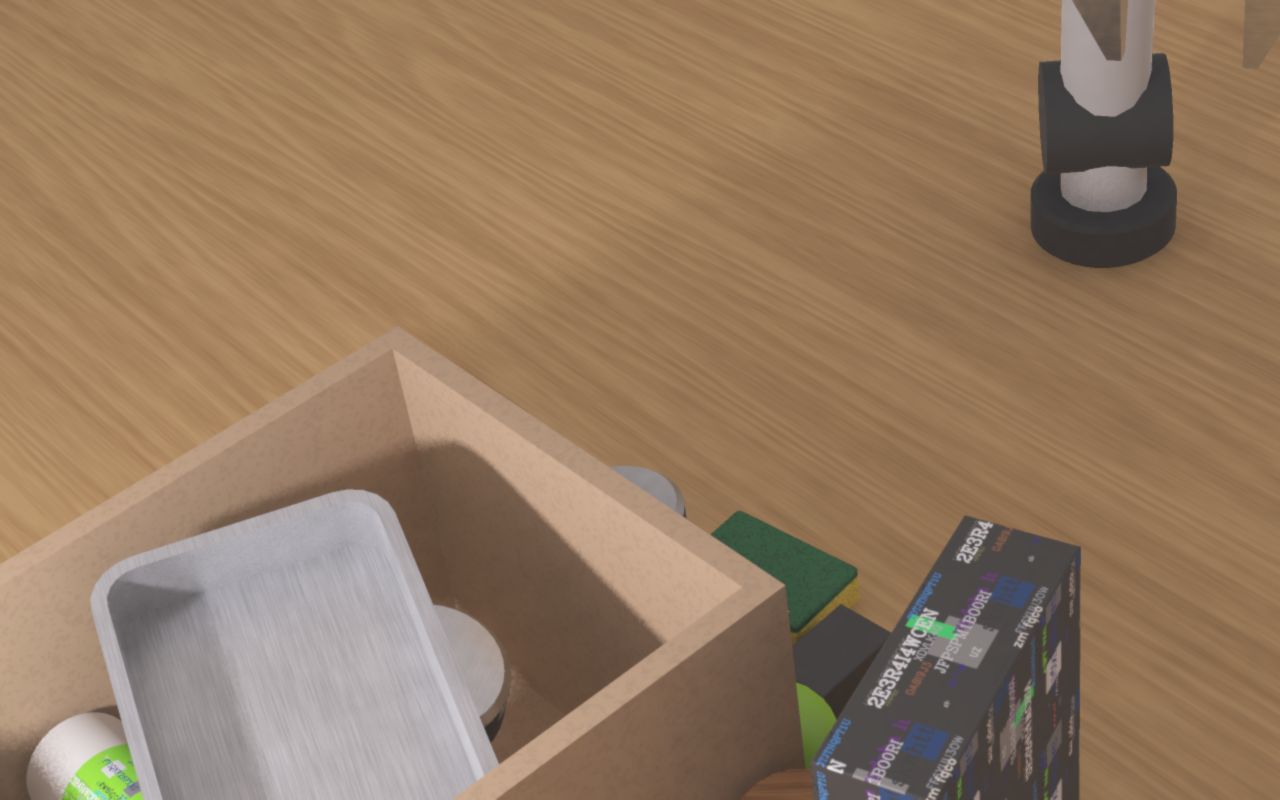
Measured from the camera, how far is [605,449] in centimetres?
144.3

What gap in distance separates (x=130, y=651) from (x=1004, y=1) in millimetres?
1010

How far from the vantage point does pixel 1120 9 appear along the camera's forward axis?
1.054m

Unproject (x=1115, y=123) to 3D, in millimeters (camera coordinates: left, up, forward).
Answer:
(-313, 182, 1465)

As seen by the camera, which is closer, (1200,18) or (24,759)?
(24,759)

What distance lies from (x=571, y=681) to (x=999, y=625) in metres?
0.338

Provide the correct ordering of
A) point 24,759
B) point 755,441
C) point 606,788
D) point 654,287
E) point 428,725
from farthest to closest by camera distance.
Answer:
point 654,287, point 755,441, point 24,759, point 428,725, point 606,788

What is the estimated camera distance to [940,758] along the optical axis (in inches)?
35.72

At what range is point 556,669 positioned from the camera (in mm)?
1240

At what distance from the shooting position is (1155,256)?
153.0 centimetres

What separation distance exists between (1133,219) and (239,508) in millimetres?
667

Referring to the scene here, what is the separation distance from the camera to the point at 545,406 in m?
1.485

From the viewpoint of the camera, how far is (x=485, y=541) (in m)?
1.225

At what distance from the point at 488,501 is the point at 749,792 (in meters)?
0.232

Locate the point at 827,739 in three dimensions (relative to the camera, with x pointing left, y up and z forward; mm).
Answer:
(-78, -141, 922)

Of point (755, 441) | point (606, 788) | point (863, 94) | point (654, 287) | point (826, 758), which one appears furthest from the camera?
point (863, 94)

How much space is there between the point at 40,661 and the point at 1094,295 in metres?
0.749

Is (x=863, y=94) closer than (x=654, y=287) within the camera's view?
No

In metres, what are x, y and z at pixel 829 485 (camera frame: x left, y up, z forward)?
(-0.118, -0.053, 1.390)

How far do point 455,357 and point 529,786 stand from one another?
0.626m

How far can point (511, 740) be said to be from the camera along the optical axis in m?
1.254

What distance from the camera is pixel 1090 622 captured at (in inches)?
50.15

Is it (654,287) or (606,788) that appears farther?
(654,287)
